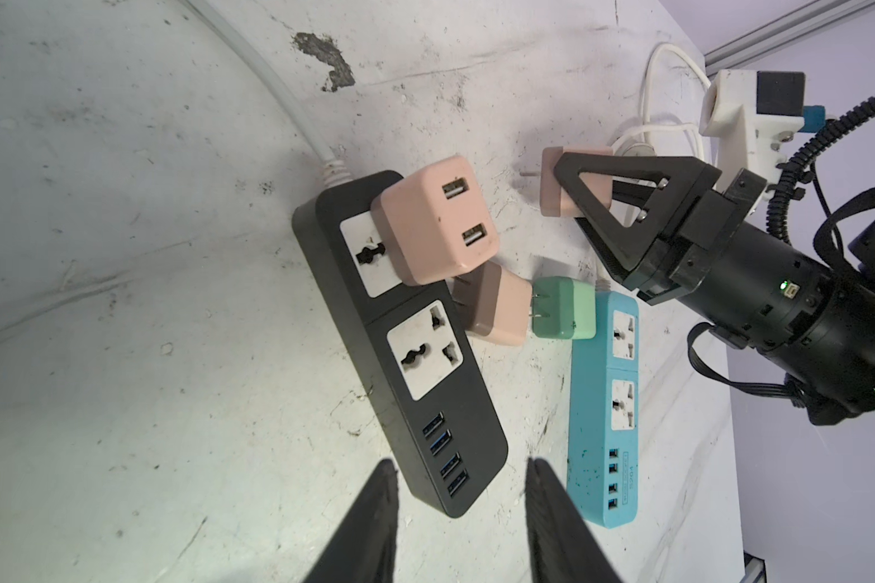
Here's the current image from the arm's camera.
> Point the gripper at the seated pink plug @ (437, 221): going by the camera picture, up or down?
Up.
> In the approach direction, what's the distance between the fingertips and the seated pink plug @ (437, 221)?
7.3 cm.
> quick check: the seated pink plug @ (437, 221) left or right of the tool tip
Left.
